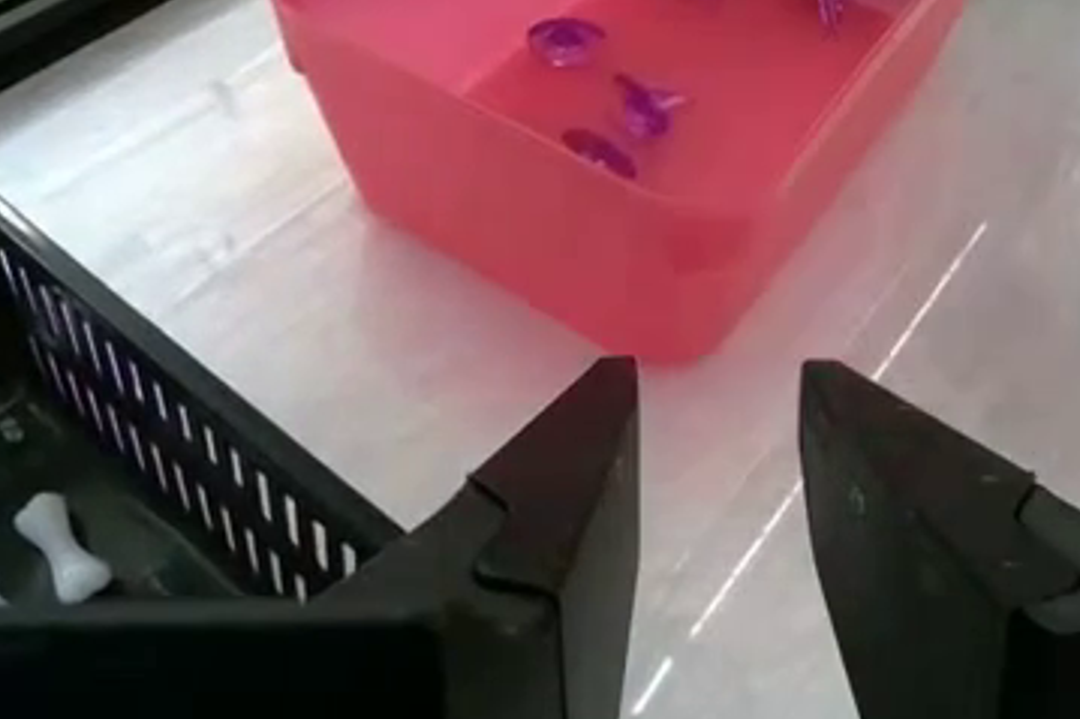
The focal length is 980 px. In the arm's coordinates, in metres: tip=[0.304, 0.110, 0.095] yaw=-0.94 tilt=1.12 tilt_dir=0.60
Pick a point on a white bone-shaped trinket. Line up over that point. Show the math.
White bone-shaped trinket: pixel (58, 558)
Where the gripper would land: (653, 706)
Error right in the image ≈ -0.116 m
Error up in the image ≈ 0.021 m
Image right, in the arm's axes = (cos(yaw), sin(yaw)) = (cos(-0.94), sin(-0.94)) = (0.590, -0.808)
Image up, in the arm's axes = (-sin(yaw), cos(yaw)) = (0.808, 0.590)
Move = error right × image right + error up × image up = -0.116 × (0.590, -0.808) + 0.021 × (0.808, 0.590) = (-0.051, 0.106) m
Goal = tip + move = (0.304, 0.110) + (-0.051, 0.106) = (0.253, 0.216) m
Length of the move = √((-0.051)² + 0.106²) = 0.118 m
Lined up before moving (within 0.02 m)? 0.118 ≥ 0.02, so no
